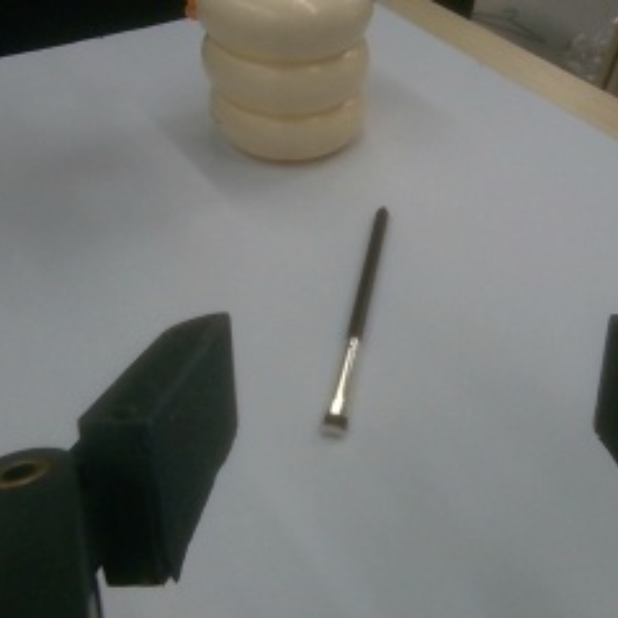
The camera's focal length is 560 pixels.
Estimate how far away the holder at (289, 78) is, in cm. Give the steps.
Real size ≈ 9.2 cm
Edge pixels: (209, 81), (364, 81)
Apparent size = 364 - 209 = 155 px
Distance from the camera = focal length × real size / apparent size = 560 × 9.2 / 155 = 33.2 cm
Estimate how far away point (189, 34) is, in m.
0.47
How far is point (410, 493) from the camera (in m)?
0.22
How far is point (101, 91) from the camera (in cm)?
39.9
